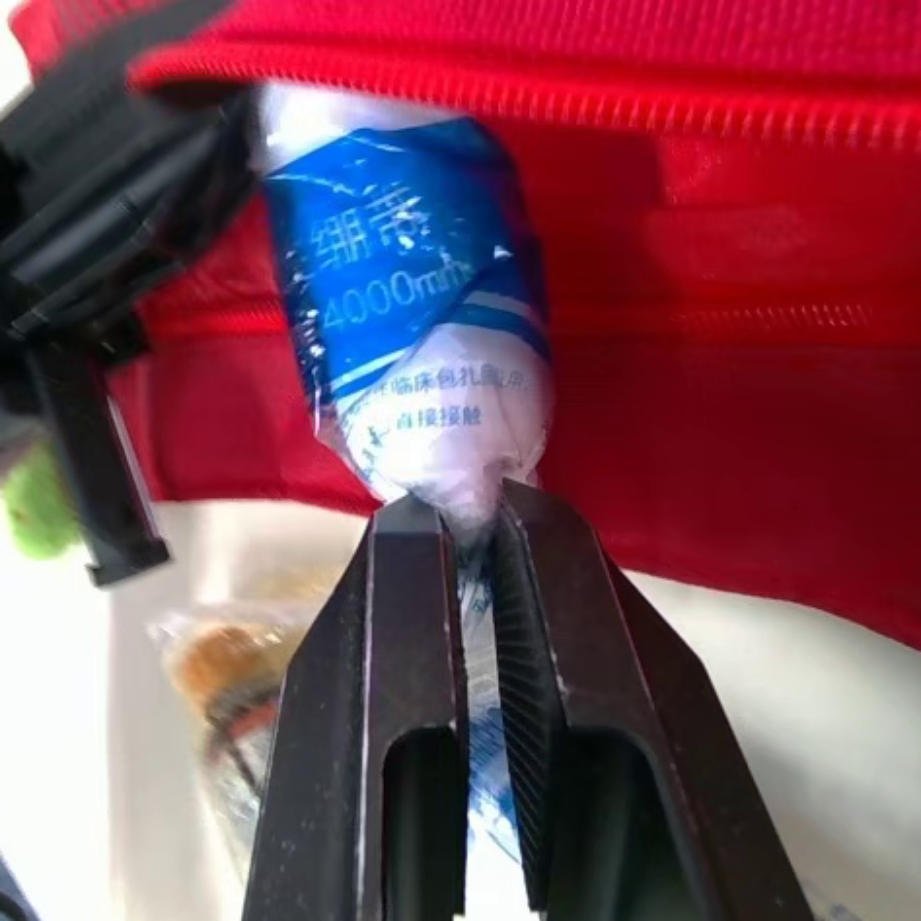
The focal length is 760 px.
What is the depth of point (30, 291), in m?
0.116
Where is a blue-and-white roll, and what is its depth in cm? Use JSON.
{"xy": [402, 294], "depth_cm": 9.3}
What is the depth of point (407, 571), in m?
0.072
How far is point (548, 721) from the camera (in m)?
0.061
